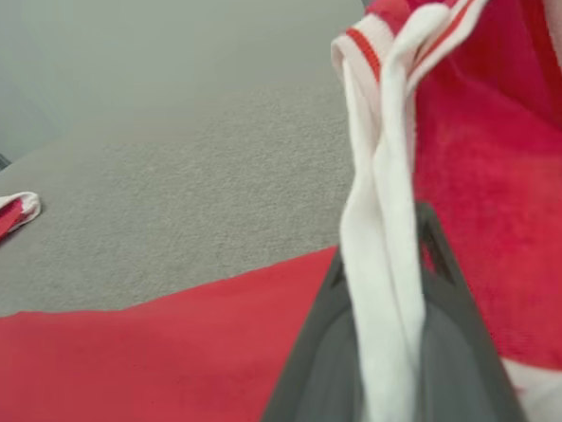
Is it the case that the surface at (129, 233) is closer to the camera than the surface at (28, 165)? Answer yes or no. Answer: yes
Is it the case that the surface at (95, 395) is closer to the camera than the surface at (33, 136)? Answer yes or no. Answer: yes
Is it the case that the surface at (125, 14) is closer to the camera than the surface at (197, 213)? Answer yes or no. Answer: no
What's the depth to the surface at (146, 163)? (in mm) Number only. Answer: 374
